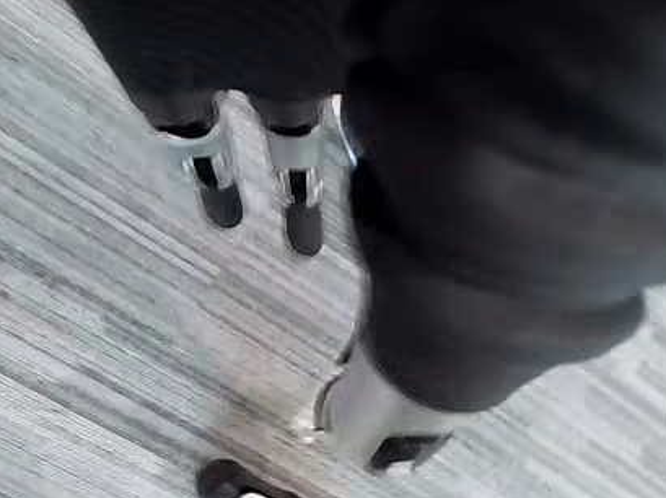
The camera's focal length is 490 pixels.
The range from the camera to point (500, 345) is 9.6 cm.
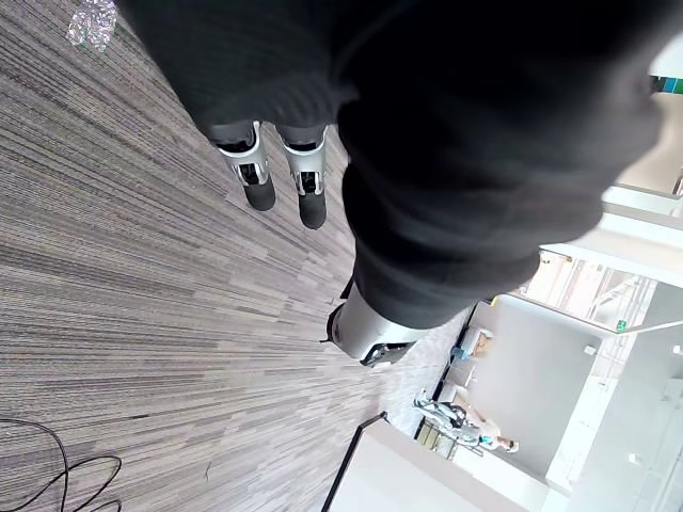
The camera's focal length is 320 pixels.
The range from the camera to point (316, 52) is 6.9 cm.
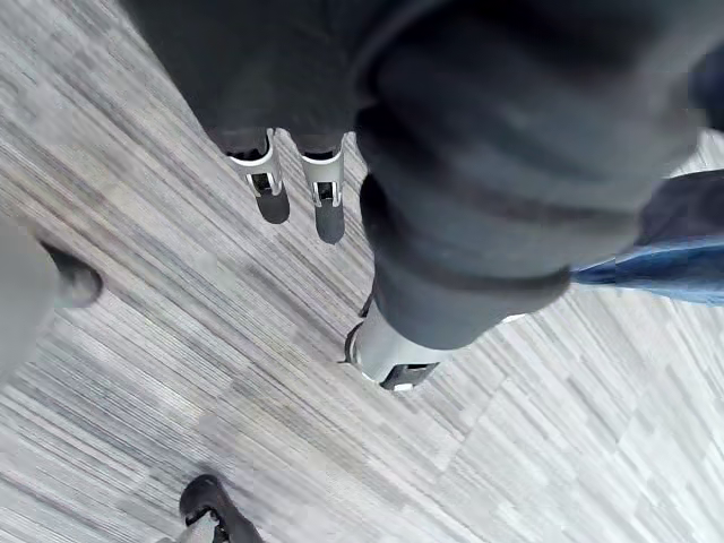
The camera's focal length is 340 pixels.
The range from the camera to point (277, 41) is 7.9 cm.
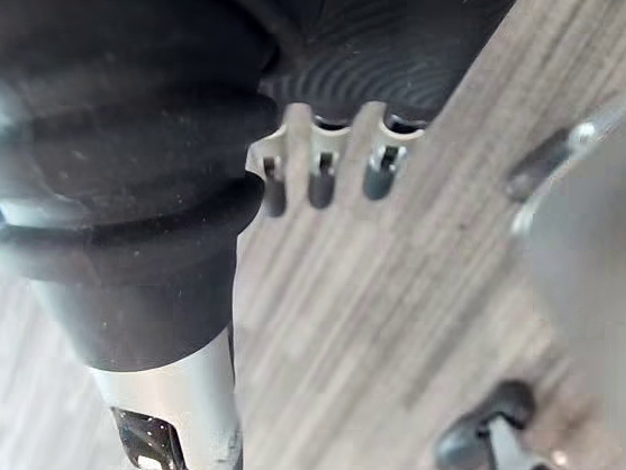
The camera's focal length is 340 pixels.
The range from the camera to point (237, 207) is 7.5 cm.
